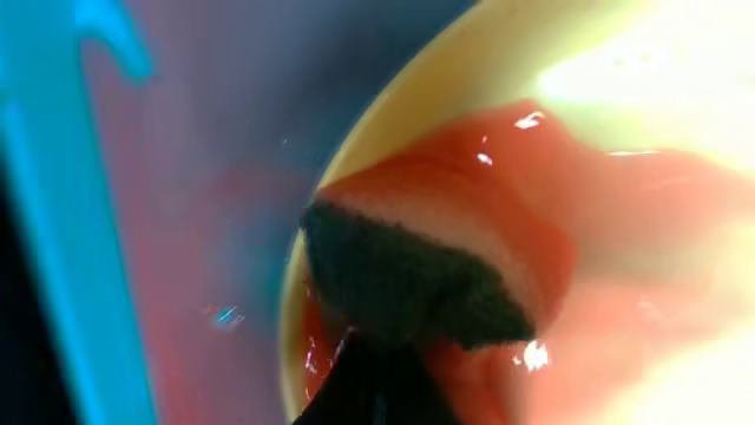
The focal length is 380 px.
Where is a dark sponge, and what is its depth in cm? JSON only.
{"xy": [415, 289], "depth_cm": 8.4}
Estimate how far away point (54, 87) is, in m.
0.101
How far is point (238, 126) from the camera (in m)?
0.100
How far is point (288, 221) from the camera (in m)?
0.105
